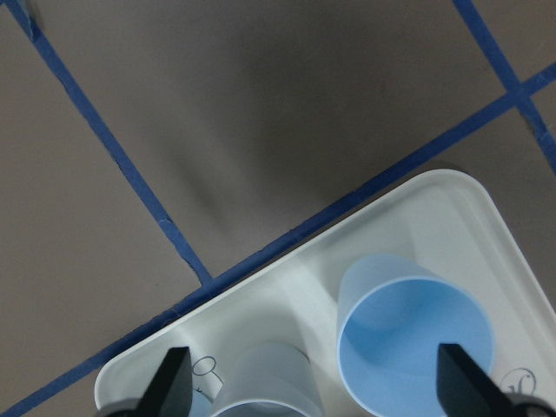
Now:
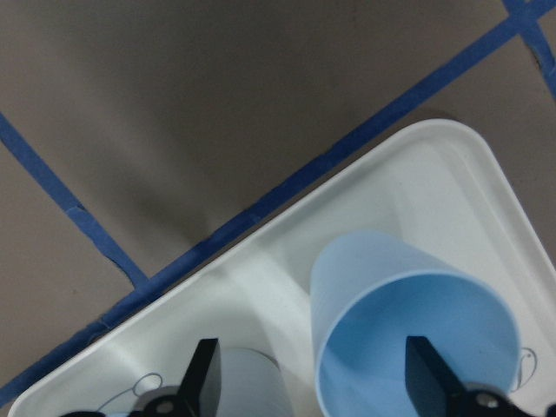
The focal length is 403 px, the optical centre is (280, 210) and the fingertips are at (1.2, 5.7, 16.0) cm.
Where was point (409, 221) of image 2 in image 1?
[422, 248]
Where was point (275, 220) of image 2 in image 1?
[314, 239]
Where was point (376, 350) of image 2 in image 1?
[388, 348]
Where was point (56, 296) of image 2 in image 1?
[143, 287]
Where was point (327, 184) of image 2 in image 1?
[356, 214]
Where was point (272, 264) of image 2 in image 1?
[309, 275]
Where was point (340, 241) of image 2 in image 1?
[364, 260]
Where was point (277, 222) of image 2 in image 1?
[316, 241]
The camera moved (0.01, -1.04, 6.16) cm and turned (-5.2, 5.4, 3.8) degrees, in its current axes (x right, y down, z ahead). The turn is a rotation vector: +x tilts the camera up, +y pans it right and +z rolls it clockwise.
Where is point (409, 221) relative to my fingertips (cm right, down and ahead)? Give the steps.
In image 1: (422, 248)
Lens distortion: small
Without the rotation = (422, 248) rotated by (5.2, -5.4, -3.8) degrees = (381, 203)
Shift in x = 381 - 409 = -28 px
Pixels from centre = 381 - 280 = 101 px
Depth = (focal length · move right - pixels from centre · move ahead) / shift = (403 · 0.01 - 101 · 6.16) / (-28) = (4.03 - 622.16) / (-28) = -618.13 / (-28) = 22.1 cm
Right of the camera = (x - centre x) · depth / focal length = (409 - 280) · 22.1 / 403 = 7.1 cm
Down from the camera = (y - centre y) · depth / focal length = (221 - 210) · 22.1 / 403 = 0.6 cm
From the fingertips = (right, down, depth) - fingertips = (7.1, 0.6, 22.1) - (1.2, 5.7, 16.0) = (5.9, -5.1, 6.1) cm
Between the fingers? no
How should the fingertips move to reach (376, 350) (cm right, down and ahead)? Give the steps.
In image 1: (388, 348)
Lens distortion: small
Without the rotation = (388, 348) rotated by (5.2, -5.4, -3.8) degrees = (353, 300)
Shift in y = 300 - 350 = -50 px
Pixels from centre = 300 - 210 = 90 px
Depth = (focal length · move down - pixels from centre · move ahead) / shift = (403 · (-1.04) - 90 · 6.16) / (-50) = (-419.12 - 554.4) / (-50) = -973.52 / (-50) = 19.5 cm
Right of the camera = (x - centre x) · depth / focal length = (376 - 280) · 19.5 / 403 = 4.6 cm
Down from the camera = (y - centre y) · depth / focal length = (350 - 210) · 19.5 / 403 = 6.8 cm
From the fingertips = (right, down, depth) - fingertips = (4.6, 6.8, 19.5) - (1.2, 5.7, 16.0) = (3.4, 1.1, 3.5) cm
Between the fingers? no
